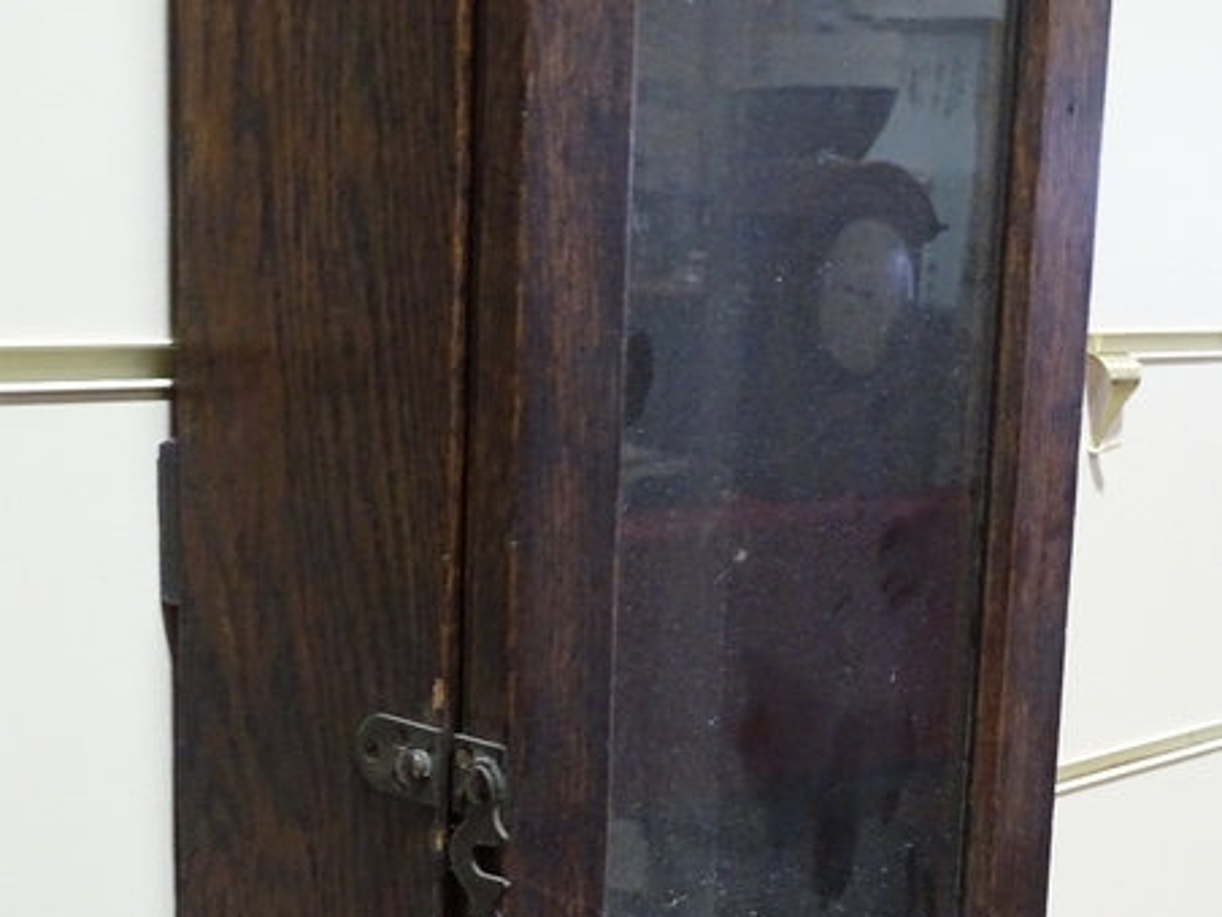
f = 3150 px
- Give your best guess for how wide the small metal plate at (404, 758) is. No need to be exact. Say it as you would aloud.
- two centimetres
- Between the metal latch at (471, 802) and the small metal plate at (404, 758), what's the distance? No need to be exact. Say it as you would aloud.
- two centimetres
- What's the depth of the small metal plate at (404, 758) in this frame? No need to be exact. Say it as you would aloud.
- seventy-three centimetres
